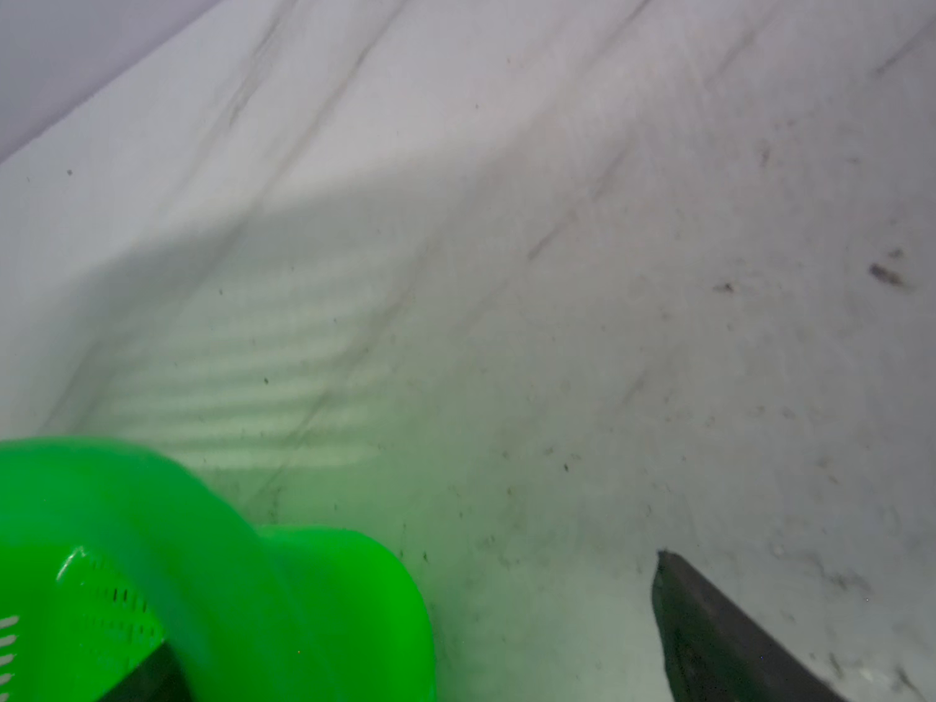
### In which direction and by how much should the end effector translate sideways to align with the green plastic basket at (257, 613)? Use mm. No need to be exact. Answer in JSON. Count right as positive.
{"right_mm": -32}

